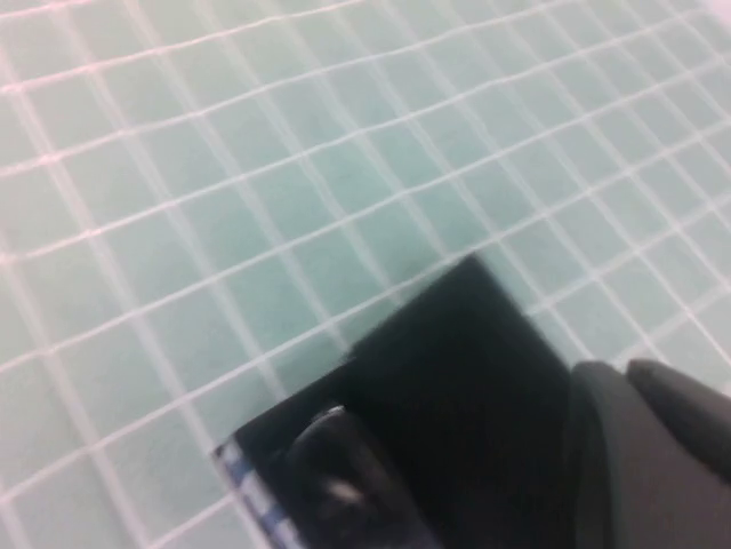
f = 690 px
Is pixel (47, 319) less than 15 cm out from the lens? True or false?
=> false
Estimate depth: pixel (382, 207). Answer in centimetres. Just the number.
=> 39.7
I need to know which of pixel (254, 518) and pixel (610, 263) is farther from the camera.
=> pixel (610, 263)
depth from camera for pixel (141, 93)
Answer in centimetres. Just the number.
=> 39.5
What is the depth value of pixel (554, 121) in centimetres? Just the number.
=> 47.1
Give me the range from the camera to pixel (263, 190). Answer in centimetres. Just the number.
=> 38.5
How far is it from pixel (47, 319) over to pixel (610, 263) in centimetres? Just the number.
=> 31.2
